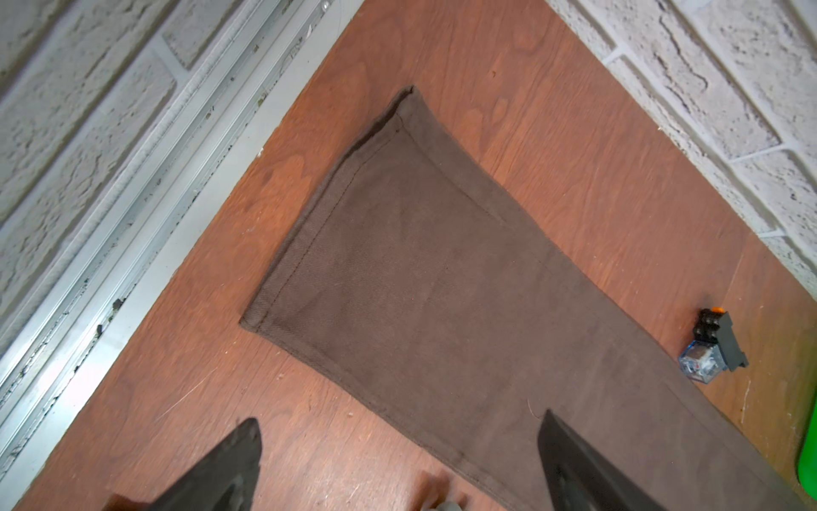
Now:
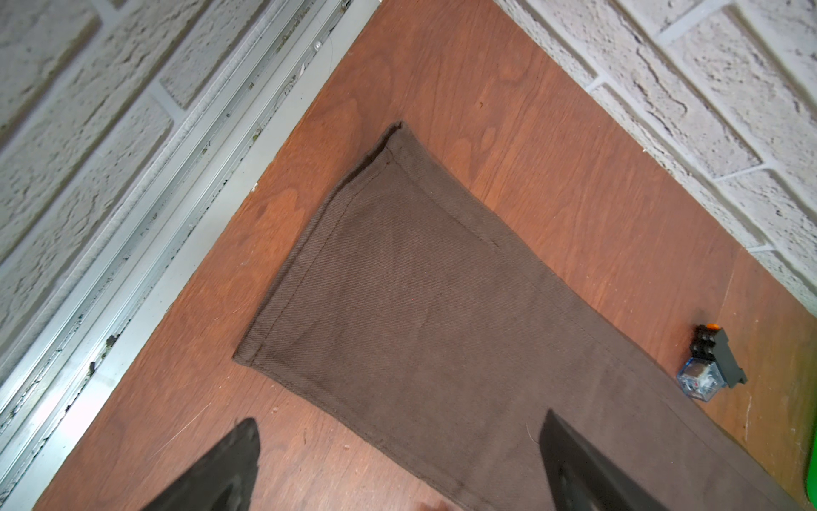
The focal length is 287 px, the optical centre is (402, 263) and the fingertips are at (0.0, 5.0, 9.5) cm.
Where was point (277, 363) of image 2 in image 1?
[283, 330]
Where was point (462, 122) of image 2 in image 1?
[474, 92]
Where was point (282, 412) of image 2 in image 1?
[287, 378]
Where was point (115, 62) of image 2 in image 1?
[116, 10]
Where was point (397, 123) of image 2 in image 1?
[408, 87]
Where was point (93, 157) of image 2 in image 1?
[96, 114]
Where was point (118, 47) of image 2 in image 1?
out of view
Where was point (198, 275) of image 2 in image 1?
[204, 240]
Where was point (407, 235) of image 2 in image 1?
[414, 207]
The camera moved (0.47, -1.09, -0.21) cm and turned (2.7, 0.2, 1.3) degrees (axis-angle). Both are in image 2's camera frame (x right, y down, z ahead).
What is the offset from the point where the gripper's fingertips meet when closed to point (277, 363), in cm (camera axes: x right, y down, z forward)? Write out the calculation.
Match in image 1: (283, 330)
Lens distortion: small, but non-square pixels can throw off triangulation
Depth ≈ 22.4 cm
Right of the camera ≈ -9.8 cm
Down from the camera ≈ 7.3 cm
Offset = (right, down, depth) − fingertips = (-9.8, 7.3, 22.4) − (0.0, 5.0, 9.5) = (-9.8, 2.3, 12.9) cm
Between the fingers? no
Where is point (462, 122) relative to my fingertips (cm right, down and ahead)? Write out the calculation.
Match in image 1: (474, 92)
Lens distortion: small, but non-square pixels can throw off triangulation
Depth ≈ 27.9 cm
Right of the camera ≈ 5.9 cm
Down from the camera ≈ -12.8 cm
Offset = (right, down, depth) − fingertips = (5.9, -12.8, 27.9) − (0.0, 5.0, 9.5) = (5.9, -17.8, 18.4) cm
Between the fingers? no
